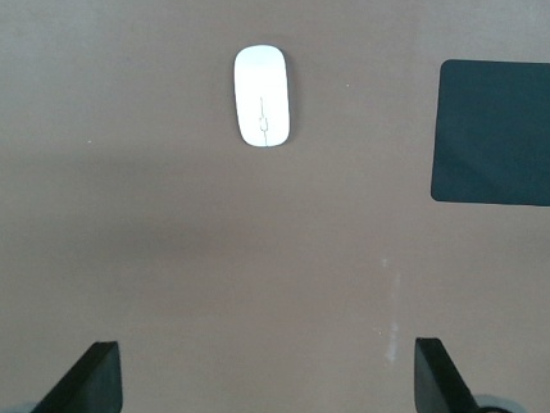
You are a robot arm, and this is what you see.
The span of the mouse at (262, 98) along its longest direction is 113 millimeters.
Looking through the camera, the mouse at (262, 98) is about 557 millimeters away.
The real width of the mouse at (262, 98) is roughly 60 millimeters.
